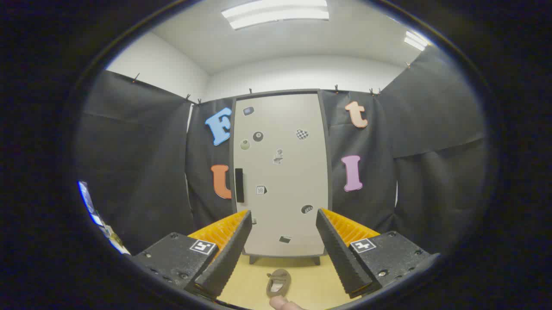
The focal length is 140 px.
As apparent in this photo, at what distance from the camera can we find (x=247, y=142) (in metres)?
0.423

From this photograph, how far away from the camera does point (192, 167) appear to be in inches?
30.27

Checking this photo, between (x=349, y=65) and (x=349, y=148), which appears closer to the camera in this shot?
(x=349, y=148)

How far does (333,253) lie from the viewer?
0.246ft

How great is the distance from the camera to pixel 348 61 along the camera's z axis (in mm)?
1003

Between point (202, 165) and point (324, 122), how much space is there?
756 millimetres

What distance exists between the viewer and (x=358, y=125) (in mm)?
697

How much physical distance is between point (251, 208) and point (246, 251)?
22.6cm

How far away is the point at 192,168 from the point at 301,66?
1.397m

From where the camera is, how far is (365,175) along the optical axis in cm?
67.1

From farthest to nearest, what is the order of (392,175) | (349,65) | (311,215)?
1. (349,65)
2. (392,175)
3. (311,215)

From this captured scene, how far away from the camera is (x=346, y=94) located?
2.432ft

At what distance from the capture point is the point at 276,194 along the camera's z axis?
396 millimetres

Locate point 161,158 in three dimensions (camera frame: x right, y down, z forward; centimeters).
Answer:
(-71.9, 1.6, 60.3)

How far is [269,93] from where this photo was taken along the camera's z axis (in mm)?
430

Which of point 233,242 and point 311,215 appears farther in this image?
point 311,215

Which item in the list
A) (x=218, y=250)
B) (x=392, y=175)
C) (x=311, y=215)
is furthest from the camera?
(x=392, y=175)

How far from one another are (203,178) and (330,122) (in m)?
0.851

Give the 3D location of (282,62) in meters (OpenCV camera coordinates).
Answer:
(0.023, -1.132, 1.123)

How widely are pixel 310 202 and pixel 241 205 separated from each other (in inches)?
8.40

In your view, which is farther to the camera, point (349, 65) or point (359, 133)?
point (349, 65)

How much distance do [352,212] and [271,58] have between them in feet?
5.845

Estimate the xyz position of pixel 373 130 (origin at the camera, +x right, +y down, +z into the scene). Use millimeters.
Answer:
(560, -181, 683)
